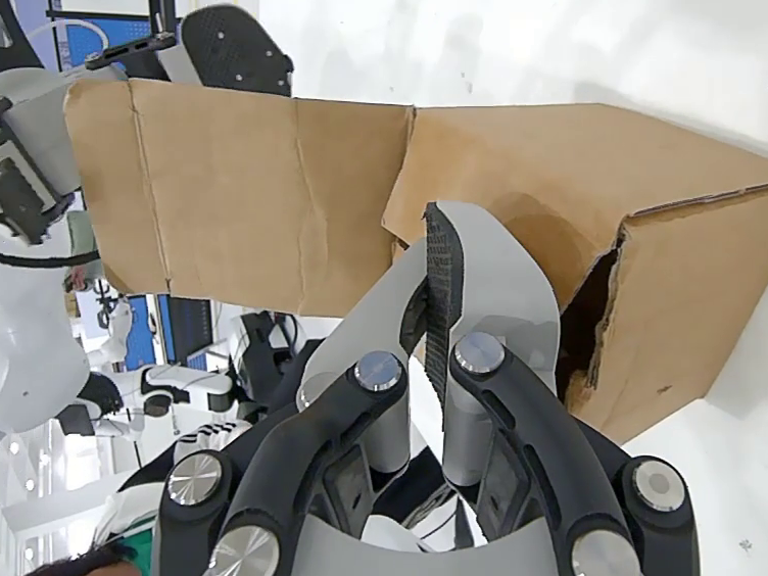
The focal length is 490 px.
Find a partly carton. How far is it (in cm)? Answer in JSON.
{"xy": [656, 231], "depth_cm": 9.4}
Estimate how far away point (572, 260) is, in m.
0.098
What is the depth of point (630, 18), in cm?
16.9
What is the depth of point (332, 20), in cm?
38.9
